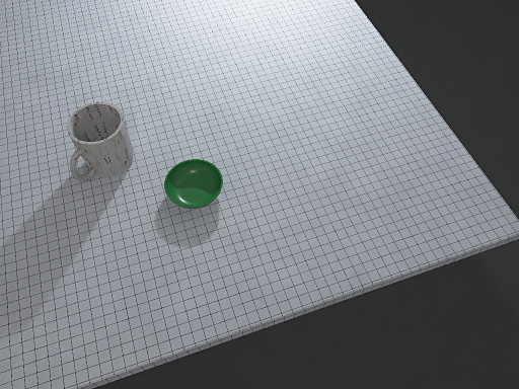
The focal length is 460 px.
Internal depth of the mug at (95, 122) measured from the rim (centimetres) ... 9.7 cm
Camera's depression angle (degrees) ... 58 degrees
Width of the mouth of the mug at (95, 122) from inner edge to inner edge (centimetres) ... 7.9 cm
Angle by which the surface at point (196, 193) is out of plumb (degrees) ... 90 degrees
